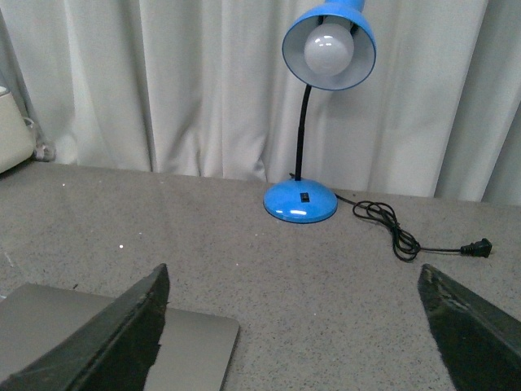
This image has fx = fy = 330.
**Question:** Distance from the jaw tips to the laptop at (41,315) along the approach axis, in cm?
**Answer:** 19.0 centimeters

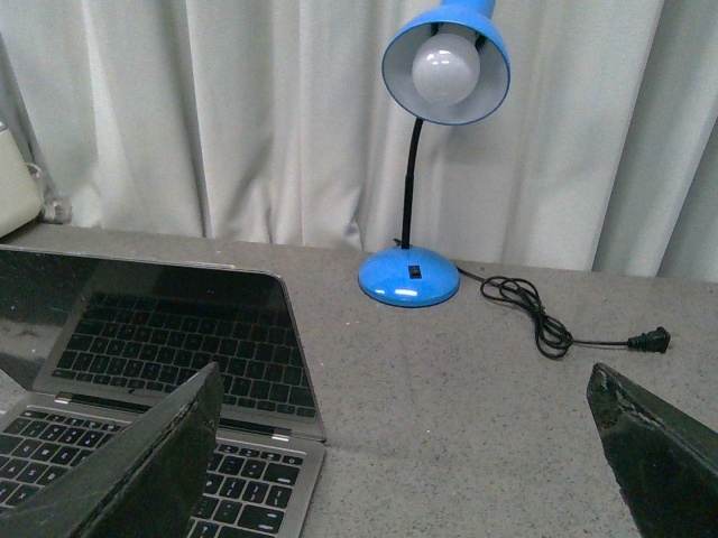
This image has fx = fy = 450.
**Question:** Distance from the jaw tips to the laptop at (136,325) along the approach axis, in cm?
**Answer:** 17.3 centimeters

